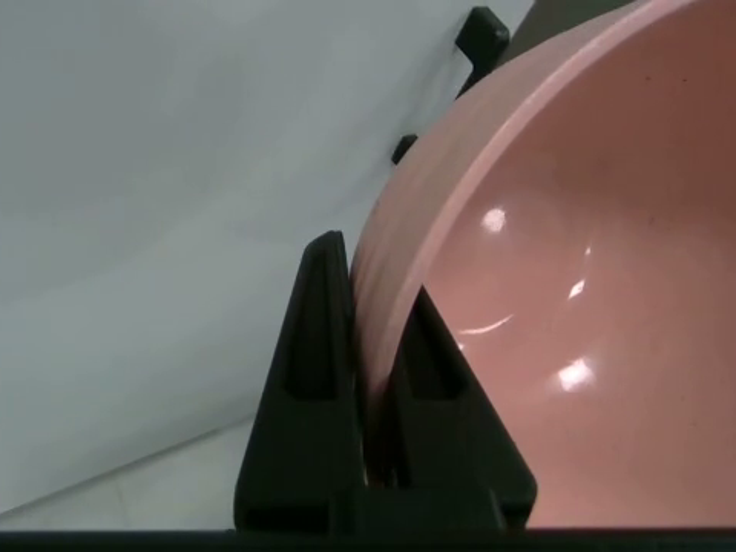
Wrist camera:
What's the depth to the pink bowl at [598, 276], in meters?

0.176 m

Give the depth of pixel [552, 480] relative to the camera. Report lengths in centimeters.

17.1 cm

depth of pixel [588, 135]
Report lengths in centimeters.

14.6 cm

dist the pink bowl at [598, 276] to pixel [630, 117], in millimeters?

55 mm

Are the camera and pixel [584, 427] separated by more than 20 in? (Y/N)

N

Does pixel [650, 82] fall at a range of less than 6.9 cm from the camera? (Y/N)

N

